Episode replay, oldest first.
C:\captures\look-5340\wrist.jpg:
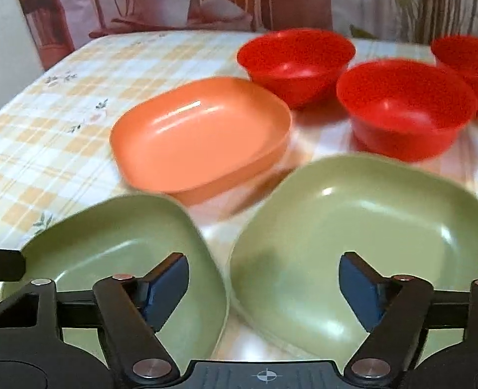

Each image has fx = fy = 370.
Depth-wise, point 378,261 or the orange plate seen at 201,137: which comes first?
point 378,261

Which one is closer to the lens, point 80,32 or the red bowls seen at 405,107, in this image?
the red bowls seen at 405,107

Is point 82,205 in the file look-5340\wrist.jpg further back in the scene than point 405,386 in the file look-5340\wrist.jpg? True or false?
true

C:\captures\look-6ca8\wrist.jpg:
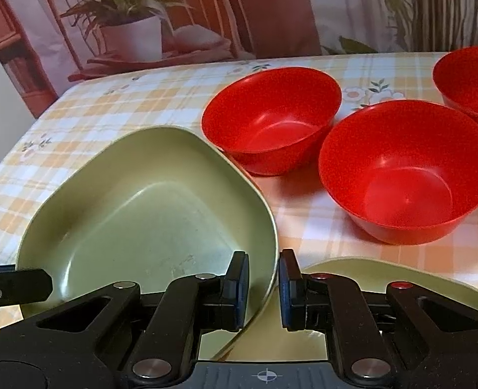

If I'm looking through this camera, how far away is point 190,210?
20.2 cm

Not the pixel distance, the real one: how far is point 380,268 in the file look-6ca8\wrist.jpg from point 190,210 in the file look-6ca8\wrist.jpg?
11.2 cm

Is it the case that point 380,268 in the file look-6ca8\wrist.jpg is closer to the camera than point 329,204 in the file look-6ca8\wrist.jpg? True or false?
true

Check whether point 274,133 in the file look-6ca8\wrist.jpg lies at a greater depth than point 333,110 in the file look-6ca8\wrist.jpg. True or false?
true

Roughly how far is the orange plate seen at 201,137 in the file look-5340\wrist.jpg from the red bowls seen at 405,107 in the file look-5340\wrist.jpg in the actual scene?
19.8 cm

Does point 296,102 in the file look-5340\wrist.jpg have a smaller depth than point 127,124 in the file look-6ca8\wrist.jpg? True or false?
true

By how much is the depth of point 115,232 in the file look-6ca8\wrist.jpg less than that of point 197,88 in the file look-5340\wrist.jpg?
16.6 cm

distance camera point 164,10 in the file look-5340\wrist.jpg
68.6 cm

